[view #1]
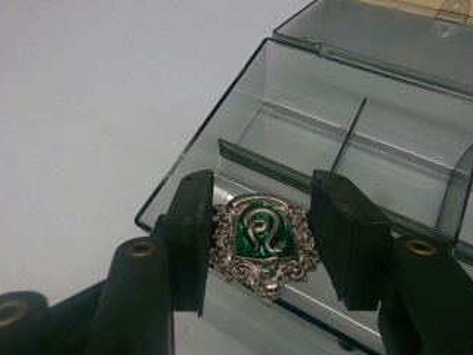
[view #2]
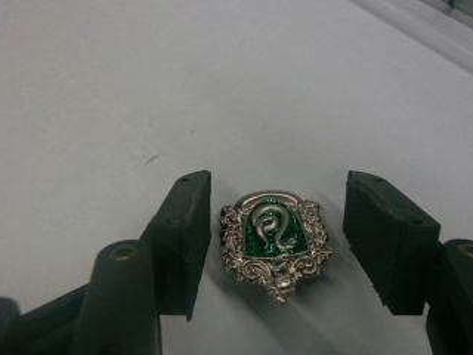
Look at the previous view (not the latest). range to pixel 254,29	25.2 centimeters
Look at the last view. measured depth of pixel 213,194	11.7 centimeters
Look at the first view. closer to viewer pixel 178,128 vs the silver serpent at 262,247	The silver serpent at 262,247
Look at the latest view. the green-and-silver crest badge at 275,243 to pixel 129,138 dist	7.2 centimeters
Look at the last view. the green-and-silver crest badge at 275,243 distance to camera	10.0 centimeters
